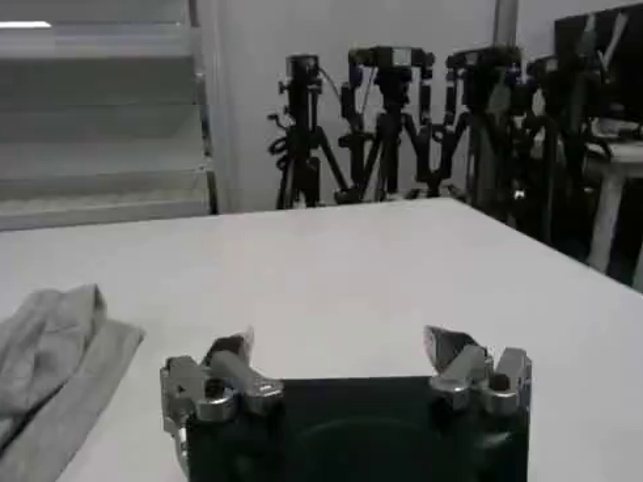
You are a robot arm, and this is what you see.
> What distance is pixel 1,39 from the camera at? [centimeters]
90.8
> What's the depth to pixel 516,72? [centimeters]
110.8
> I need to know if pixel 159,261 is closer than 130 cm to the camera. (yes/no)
Yes.
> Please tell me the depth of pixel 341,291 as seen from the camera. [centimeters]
44.7
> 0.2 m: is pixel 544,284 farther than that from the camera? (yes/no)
Yes.
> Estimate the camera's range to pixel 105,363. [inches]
12.6
